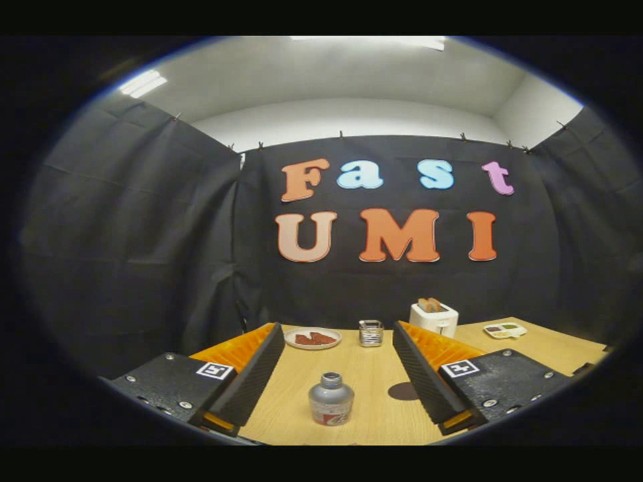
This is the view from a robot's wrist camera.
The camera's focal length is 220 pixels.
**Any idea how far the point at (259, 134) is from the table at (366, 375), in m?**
approx. 1.931 m

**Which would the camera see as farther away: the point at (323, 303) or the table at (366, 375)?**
the point at (323, 303)

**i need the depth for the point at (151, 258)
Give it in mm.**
approx. 811 mm

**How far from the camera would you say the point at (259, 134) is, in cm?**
approx. 158.7 cm

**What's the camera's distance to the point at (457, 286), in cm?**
approx. 87.3 cm

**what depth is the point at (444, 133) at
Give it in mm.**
approx. 1241 mm

